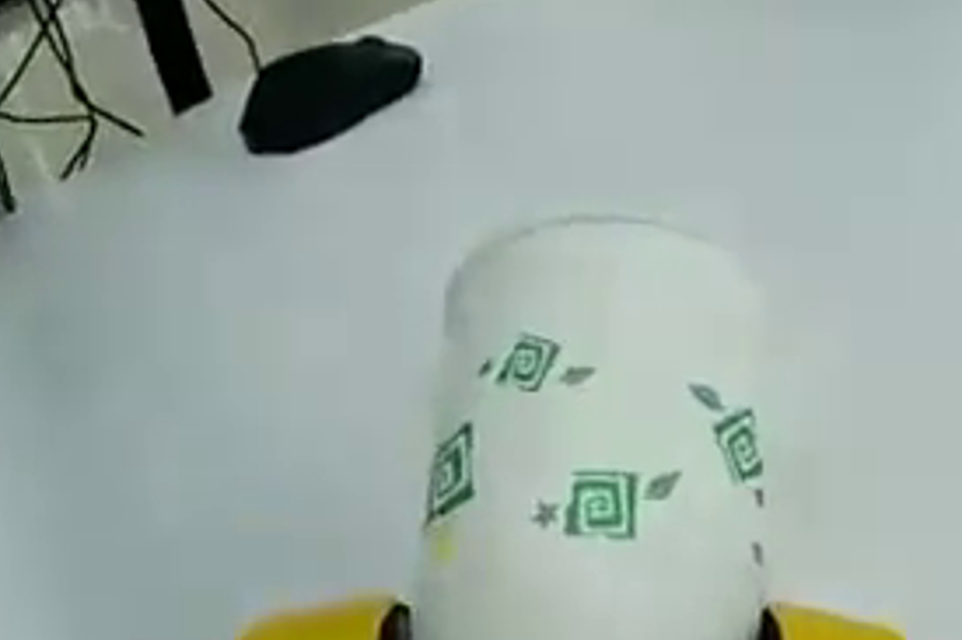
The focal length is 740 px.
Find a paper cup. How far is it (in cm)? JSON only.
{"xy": [589, 582], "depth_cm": 9.0}
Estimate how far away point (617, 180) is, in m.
0.285
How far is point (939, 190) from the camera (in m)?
0.260
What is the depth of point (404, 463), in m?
0.183
